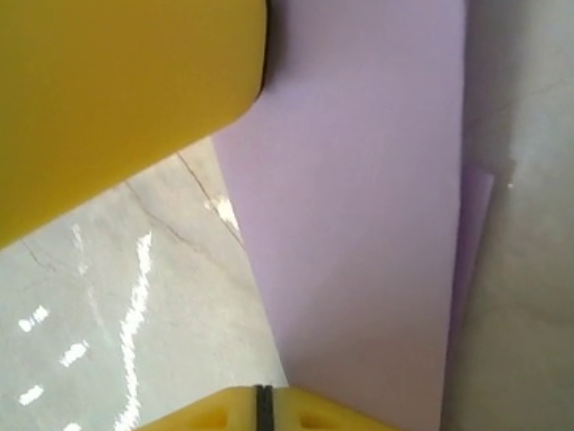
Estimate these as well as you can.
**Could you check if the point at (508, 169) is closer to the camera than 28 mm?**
no

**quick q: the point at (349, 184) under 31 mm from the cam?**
no

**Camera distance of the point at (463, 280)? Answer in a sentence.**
Judging by eye, the point at (463, 280) is 67 mm from the camera.

